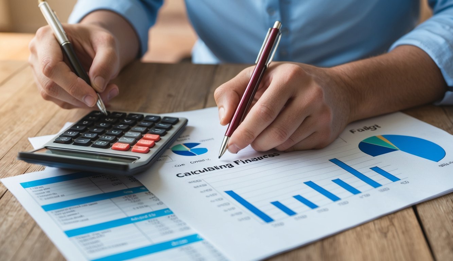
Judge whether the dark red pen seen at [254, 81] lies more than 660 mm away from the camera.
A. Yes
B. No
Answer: B
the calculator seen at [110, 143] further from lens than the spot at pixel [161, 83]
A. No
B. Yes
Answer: A
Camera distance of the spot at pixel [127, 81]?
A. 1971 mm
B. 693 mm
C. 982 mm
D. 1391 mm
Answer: B
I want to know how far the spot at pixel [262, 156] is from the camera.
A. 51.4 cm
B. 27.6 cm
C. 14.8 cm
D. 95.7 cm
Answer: A
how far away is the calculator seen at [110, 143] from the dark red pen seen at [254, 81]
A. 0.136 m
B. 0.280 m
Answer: A
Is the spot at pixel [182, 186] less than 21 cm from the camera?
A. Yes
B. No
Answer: B
